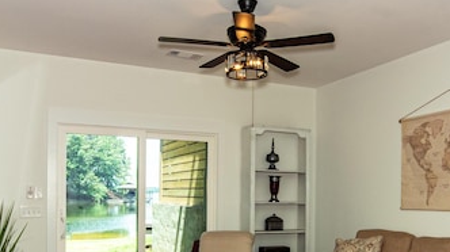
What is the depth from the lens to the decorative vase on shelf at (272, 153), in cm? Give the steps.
Opposite edges: (275, 139), (267, 168)
Actual span across the line of sight ≈ 35.8 cm
Apparent span = sqrt((275 - 267)^2 + (168 - 139)^2) = 30 px
Focal length ≈ 500 px
Depth = focal length * actual span / apparent span = 500 * 35.8 / 30 = 596.7 cm
